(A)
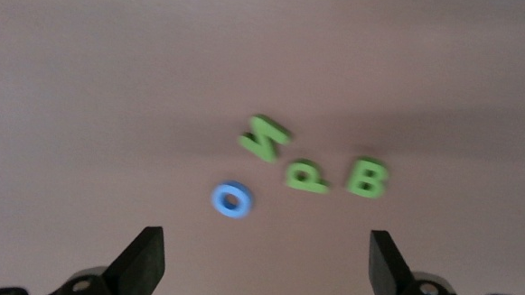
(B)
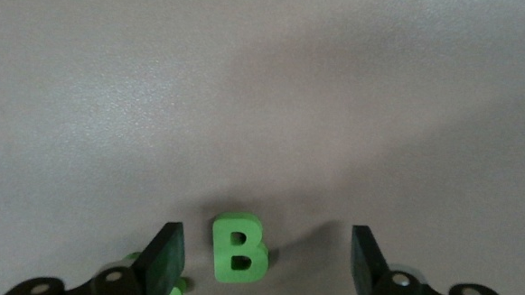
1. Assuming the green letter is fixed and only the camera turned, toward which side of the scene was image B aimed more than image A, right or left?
right
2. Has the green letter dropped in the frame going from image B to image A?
no
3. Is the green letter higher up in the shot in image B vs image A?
no
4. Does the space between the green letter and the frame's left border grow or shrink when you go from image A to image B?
shrink
